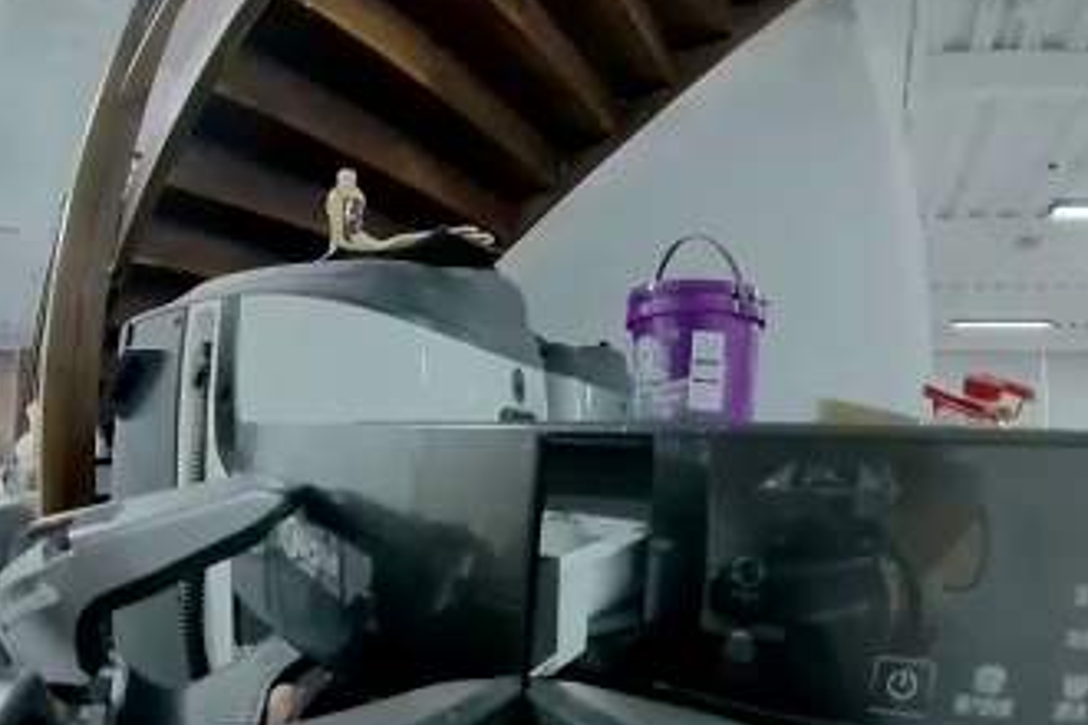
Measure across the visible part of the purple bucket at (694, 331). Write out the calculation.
Real size ≈ 14.9 cm
Edges: (628, 327), (759, 327)
Size in pixels = 759 − 628 = 131 px
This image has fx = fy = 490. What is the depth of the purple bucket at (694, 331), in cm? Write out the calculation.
Distance from the camera = focal length × real size ÷ size in pixels = 490 × 14.9 ÷ 131 = 55.7 cm
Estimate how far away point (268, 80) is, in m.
0.990
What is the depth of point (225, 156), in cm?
113.7
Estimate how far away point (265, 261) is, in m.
1.487
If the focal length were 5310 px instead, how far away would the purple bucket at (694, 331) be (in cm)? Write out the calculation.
Distance from the camera = focal length × real size ÷ size in pixels = 5310 × 14.9 ÷ 131 = 604.0 cm
